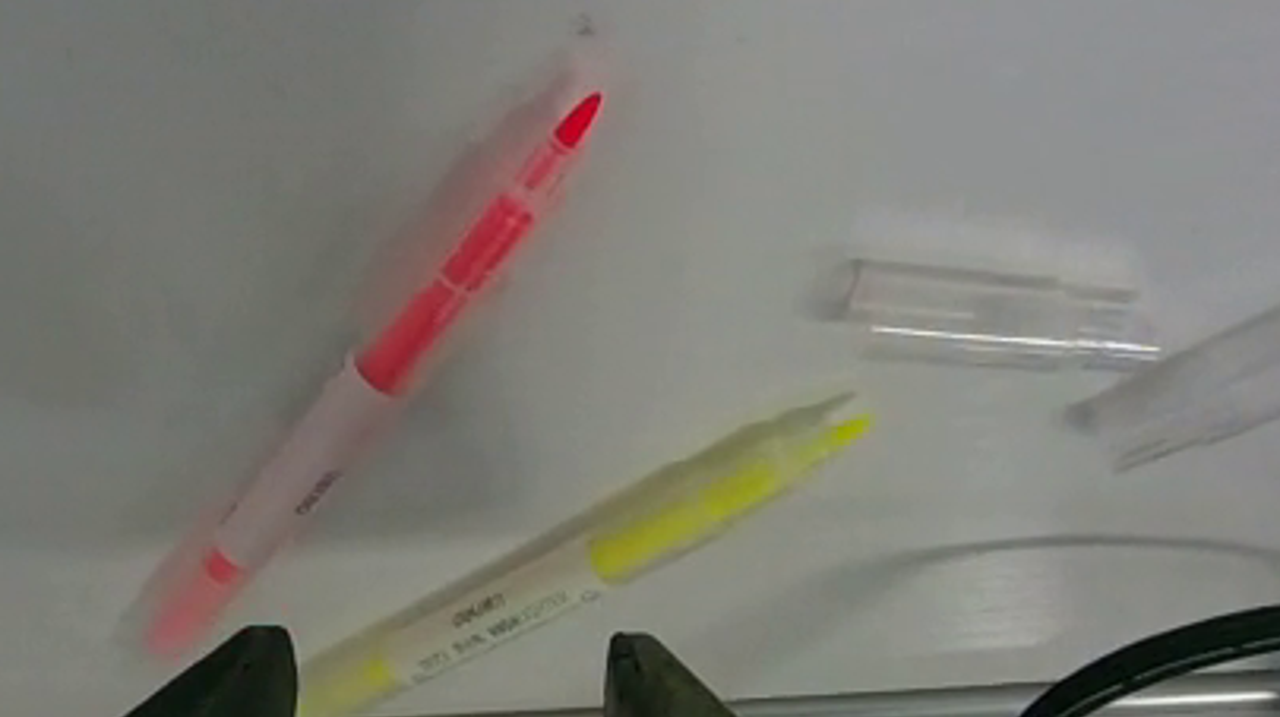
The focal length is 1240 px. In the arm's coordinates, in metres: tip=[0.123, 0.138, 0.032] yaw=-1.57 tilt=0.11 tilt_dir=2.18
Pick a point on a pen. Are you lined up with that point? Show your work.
Pen: at (684, 503)
Where the gripper would land: (470, 439)
Offset right in the image ≈ 0.030 m
Offset up in the image ≈ -0.008 m
Image right, in the arm's axes = (cos(yaw), sin(yaw)) = (cos(-1.57), sin(-1.57)) = (0.001, -1.000)
Image up, in the arm's axes = (-sin(yaw), cos(yaw)) = (1.000, 0.001)
Move = offset right × image right + offset up × image up = 0.030 × (0.001, -1.000) + (-0.008) × (1.000, 0.001) = (-0.008, -0.030) m
Goal = tip + move = (0.123, 0.138) + (-0.008, -0.030) = (0.115, 0.108) m
Distance to move = √((-0.008)² + (-0.030)²) = 0.031 m
Lined up (within 0.02 m)? 0.031 ≥ 0.02, so no
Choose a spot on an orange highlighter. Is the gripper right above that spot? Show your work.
Orange highlighter: at (380, 374)
Where the gripper would land: (470, 439)
Offset right in the image ≈ -0.011 m
Offset up in the image ≈ 0.013 m
Image right, in the arm's axes = (cos(yaw), sin(yaw)) = (cos(-1.57), sin(-1.57)) = (0.001, -1.000)
Image up, in the arm's axes = (-sin(yaw), cos(yaw)) = (1.000, 0.001)
Move = offset right × image right + offset up × image up = -0.011 × (0.001, -1.000) + 0.013 × (1.000, 0.001) = (0.013, 0.011) m
Goal = tip + move = (0.123, 0.138) + (0.013, 0.011) = (0.136, 0.149) m
Distance to move = √(0.013² + 0.011²) = 0.017 m
Lined up (within 0.02 m)? 0.017 < 0.02, so yes
